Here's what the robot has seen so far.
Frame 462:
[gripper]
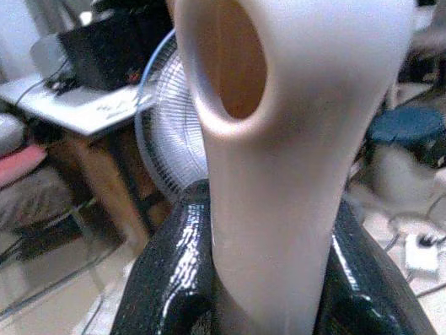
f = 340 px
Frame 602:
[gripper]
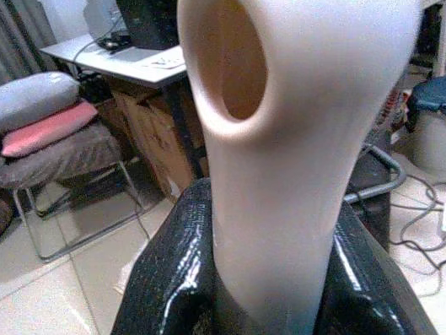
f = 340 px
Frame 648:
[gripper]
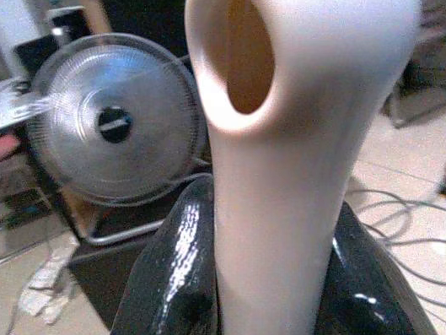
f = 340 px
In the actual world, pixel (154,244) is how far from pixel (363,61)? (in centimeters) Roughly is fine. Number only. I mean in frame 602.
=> 5
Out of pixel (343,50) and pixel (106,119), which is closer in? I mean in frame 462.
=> pixel (343,50)
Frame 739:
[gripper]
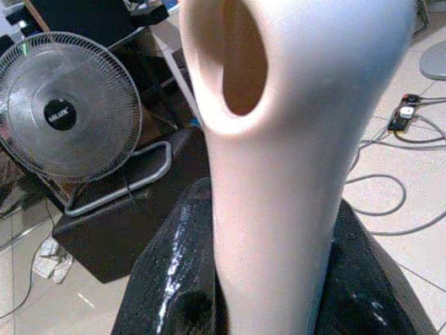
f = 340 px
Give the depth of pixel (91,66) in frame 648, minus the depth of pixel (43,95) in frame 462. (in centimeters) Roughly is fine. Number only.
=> -29
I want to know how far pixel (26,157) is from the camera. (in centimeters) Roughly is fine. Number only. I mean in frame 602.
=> 133
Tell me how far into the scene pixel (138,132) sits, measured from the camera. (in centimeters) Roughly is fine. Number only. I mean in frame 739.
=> 110
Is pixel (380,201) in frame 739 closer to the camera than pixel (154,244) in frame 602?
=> No
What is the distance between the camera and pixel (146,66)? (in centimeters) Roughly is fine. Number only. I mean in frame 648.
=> 92
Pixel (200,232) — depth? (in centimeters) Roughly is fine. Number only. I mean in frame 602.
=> 7
